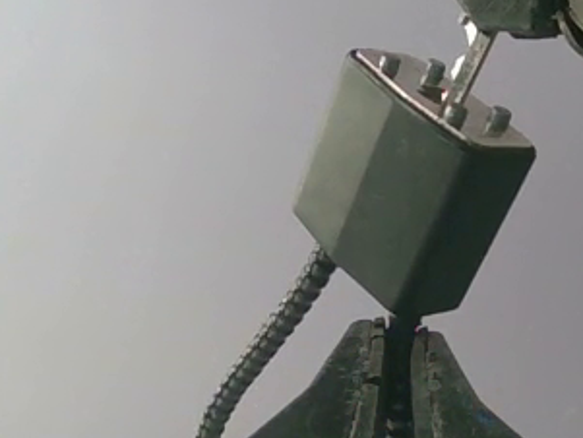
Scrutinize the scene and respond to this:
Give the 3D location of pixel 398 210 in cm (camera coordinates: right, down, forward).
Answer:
(1.7, -0.1, 12.9)

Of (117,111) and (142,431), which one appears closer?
(142,431)

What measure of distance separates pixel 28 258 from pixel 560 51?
0.473m

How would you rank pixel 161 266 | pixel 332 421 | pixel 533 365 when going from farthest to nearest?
pixel 161 266
pixel 533 365
pixel 332 421

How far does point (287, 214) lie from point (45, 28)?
26.4 cm

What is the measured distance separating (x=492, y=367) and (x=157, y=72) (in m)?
0.369

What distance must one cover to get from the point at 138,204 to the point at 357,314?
20.0 centimetres

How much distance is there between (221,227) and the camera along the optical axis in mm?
694

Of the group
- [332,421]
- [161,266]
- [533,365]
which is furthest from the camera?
[161,266]

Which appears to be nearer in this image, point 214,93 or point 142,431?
point 142,431

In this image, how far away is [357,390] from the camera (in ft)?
0.355

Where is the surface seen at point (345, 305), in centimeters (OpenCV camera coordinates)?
(4.5, 6.8, 66.2)

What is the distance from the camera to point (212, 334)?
67.5 cm

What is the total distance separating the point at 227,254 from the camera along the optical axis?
0.688 meters

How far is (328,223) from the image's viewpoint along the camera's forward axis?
140mm

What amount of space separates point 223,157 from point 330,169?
573 millimetres

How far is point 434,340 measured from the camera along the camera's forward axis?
0.129m

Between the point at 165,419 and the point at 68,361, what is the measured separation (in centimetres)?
9.0

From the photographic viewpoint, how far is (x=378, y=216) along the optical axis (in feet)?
0.431

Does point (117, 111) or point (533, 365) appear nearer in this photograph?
point (533, 365)

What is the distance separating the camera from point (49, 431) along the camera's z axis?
67.2 centimetres

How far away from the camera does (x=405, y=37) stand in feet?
2.340

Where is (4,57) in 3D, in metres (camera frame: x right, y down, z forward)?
(-0.237, -0.135, 0.746)
